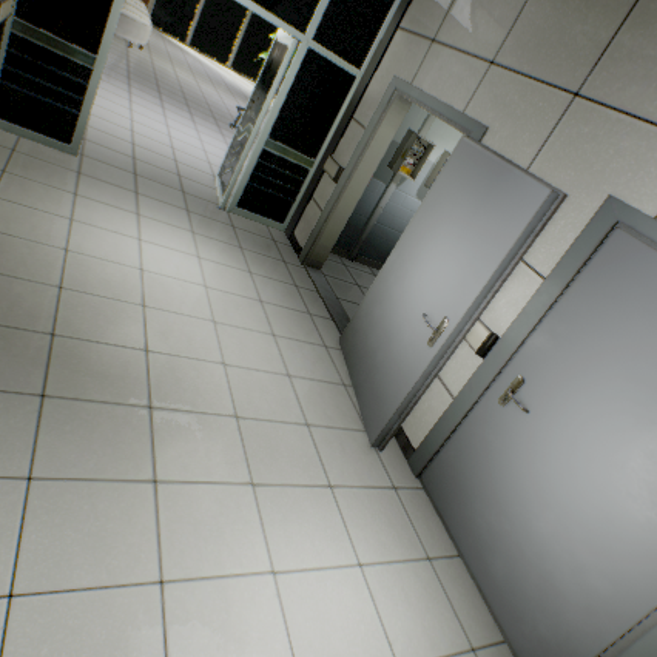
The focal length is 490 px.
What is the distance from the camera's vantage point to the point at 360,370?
393 cm

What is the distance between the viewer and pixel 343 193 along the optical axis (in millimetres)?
5216

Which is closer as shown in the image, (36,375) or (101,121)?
(36,375)

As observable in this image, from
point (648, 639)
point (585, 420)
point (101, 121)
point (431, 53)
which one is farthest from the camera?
point (101, 121)

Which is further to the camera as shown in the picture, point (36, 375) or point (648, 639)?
point (36, 375)

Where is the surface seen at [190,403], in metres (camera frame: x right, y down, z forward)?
(-0.79, 0.44, 3.03)

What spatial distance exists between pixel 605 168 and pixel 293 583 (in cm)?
275

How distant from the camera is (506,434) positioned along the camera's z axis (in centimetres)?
285

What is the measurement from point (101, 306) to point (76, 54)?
272 centimetres

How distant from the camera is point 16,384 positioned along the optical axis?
8.51ft

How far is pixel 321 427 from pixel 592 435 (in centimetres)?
171

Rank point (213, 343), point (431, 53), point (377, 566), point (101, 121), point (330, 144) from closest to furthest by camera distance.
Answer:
point (377, 566)
point (213, 343)
point (431, 53)
point (330, 144)
point (101, 121)

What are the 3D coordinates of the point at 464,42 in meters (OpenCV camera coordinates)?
(1.16, -2.42, 4.00)

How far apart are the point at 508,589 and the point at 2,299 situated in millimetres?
3268

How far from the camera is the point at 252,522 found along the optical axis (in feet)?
8.33

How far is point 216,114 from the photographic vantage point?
9.93 meters

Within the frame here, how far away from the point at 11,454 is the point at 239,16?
1749cm

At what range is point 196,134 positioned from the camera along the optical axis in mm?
7977

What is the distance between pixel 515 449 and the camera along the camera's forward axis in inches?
109

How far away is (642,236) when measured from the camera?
240 centimetres

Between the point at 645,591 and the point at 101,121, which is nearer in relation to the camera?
the point at 645,591

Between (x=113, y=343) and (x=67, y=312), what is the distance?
0.34 m

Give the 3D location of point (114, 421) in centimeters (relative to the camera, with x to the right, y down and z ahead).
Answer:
(-107, 47, 267)
